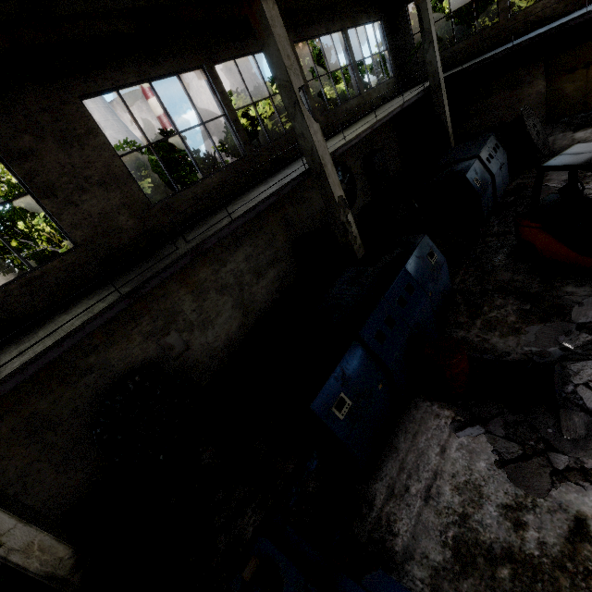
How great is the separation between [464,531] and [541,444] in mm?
1672

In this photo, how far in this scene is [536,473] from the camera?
405 centimetres

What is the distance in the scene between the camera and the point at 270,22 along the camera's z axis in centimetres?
645

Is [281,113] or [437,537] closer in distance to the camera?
[437,537]

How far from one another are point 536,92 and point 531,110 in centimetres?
454

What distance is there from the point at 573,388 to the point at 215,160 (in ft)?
75.5

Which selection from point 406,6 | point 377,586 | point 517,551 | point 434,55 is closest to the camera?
point 377,586

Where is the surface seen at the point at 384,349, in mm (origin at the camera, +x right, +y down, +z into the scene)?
(1581, 952, 5297)

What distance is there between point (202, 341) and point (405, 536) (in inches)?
264

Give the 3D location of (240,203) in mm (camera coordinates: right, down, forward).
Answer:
(-1529, -2514, 8086)

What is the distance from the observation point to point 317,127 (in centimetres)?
764

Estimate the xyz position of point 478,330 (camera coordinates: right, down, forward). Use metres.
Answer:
(3.94, 0.75, 6.39)

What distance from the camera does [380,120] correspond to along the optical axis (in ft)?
35.9

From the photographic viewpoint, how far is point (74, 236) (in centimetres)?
658

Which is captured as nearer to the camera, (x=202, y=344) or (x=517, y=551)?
(x=517, y=551)

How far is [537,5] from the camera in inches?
492

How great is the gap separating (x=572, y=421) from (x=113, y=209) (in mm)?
9588

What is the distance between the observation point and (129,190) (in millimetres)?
7324

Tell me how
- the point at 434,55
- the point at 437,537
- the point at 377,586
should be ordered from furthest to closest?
1. the point at 434,55
2. the point at 437,537
3. the point at 377,586

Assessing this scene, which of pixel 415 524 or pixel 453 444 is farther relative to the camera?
pixel 453 444

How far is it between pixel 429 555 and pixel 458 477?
1100 millimetres

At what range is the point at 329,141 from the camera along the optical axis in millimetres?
11891

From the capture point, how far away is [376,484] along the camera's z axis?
15.8ft
